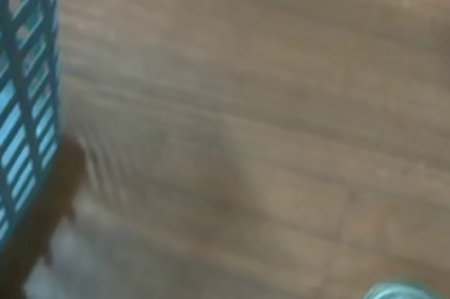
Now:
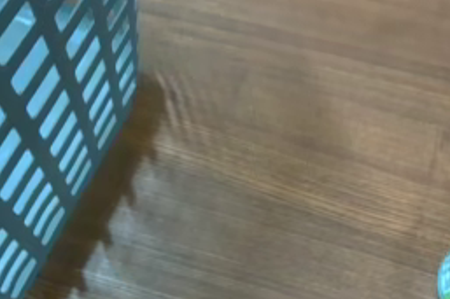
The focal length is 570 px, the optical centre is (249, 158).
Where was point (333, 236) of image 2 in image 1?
[247, 294]
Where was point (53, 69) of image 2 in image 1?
out of view
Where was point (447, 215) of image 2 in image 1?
[354, 272]
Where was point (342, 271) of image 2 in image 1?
out of view
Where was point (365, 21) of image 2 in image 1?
[278, 88]
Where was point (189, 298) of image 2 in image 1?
out of view
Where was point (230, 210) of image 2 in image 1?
[147, 270]
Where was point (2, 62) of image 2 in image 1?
out of view
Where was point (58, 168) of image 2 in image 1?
out of view
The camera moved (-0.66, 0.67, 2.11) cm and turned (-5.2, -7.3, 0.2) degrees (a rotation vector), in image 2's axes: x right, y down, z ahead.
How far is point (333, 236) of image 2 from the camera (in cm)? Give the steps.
In image 1: (247, 294)
Lens distortion: small
Without the rotation = (247, 294) rotated by (5.2, 7.3, -0.2) degrees = (320, 241)
Shift in x = 320 − 333 = -13 px
Pixels from centre = 320 − 249 = 71 px
Depth = (focal length × move right − pixels from centre × move ahead) / shift = (570 × (-0.66) − 71 × 2.11) / (-13) = (-376.2 − 149.81) / (-13) = -526.01 / (-13) = 40.5 cm
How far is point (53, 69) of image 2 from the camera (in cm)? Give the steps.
In image 1: out of view, so can't triangulate
Depth ≈ 26.5 cm
